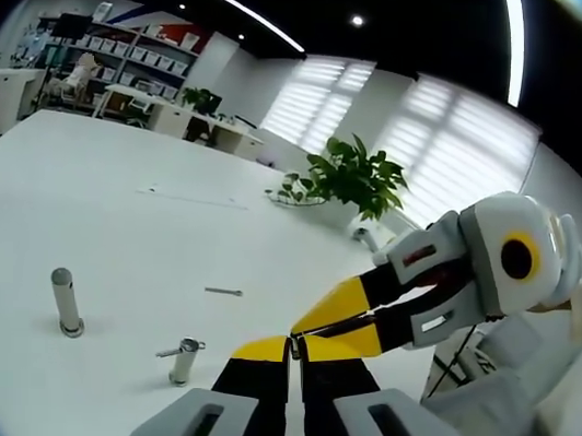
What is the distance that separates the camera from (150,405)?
0.110 meters

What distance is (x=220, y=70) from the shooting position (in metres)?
4.365

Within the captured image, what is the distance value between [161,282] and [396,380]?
36.9 cm

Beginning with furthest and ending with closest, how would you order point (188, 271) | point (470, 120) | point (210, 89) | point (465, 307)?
point (210, 89)
point (470, 120)
point (188, 271)
point (465, 307)

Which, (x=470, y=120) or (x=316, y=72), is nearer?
(x=470, y=120)

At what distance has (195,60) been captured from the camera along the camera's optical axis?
385.6cm

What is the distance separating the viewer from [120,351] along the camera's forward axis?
0.136 metres

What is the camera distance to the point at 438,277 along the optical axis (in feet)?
0.425

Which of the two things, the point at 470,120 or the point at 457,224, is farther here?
the point at 470,120

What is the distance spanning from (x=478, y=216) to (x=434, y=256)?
37mm

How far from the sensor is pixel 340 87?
3.170 m

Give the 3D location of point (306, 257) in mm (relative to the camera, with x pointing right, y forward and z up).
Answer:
(36, 519, -89)

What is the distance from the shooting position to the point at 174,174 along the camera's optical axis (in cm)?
54.3

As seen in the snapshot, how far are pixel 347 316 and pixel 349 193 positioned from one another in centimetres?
74.3

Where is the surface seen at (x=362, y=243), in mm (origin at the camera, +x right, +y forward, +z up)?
(299, 930, -102)

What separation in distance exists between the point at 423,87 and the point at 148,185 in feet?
10.272

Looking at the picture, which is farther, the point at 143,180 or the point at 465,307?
the point at 143,180

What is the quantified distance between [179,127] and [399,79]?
2.913m

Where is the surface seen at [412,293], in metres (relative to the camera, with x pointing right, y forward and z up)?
(0.429, 0.702, -0.258)

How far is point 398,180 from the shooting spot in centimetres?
80.7

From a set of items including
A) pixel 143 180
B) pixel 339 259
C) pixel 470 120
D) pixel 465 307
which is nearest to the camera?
pixel 465 307

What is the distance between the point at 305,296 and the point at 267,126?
4.218m

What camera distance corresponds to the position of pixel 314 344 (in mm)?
91
